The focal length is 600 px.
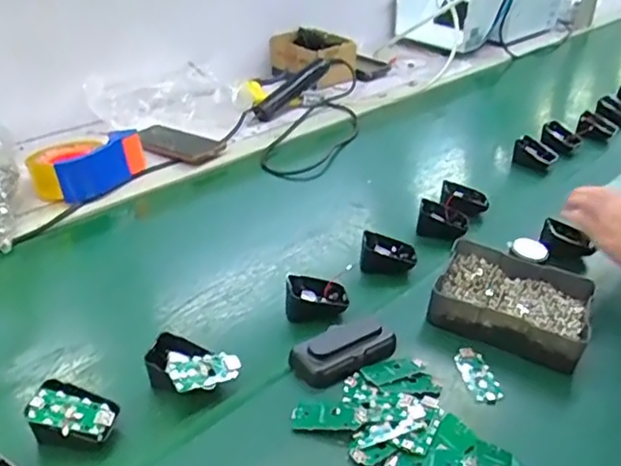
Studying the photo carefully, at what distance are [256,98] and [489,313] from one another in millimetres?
692

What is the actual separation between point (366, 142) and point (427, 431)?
2.294ft

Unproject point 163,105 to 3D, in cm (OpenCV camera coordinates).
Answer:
(-26.1, -22.7, 107.6)

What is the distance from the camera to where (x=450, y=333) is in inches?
25.07

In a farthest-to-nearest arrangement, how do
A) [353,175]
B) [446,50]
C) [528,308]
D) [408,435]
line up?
[446,50]
[353,175]
[528,308]
[408,435]

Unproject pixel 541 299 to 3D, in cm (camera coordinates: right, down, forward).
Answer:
(25.6, 7.4, 65.9)

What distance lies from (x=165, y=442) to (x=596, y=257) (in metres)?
0.546

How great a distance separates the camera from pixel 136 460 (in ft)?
1.656

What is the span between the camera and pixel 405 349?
2.008 ft

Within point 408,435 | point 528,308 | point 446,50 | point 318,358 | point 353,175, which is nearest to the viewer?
point 408,435

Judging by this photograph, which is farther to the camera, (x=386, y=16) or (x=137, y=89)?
(x=386, y=16)

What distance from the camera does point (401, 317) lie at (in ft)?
2.151

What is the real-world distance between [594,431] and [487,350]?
0.401ft

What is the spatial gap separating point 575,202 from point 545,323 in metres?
0.183

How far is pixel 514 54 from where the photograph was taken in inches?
63.44

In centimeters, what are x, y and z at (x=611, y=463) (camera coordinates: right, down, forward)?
(26.1, 19.9, 51.4)

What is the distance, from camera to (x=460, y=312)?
623 millimetres

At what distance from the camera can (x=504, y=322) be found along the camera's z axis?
1.999 ft

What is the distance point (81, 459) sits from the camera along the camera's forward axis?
19.79 inches

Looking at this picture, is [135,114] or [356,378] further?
[135,114]

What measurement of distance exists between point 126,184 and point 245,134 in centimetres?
27.6

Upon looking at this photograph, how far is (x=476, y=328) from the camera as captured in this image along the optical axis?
62.4cm
